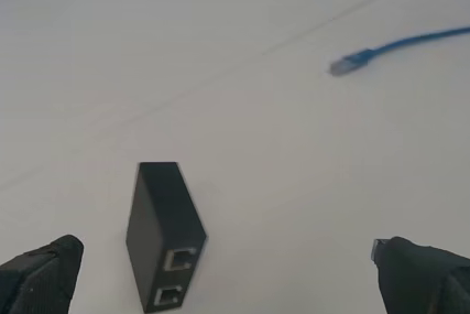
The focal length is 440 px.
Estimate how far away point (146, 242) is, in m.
0.18
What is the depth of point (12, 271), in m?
0.07
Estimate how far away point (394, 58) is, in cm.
33.8
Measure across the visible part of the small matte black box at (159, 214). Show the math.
Real size ≈ 6.3 cm
Edges: (147, 162), (182, 304)
Apparent size = √((182 - 147)² + (304 - 162)²) = 146 px
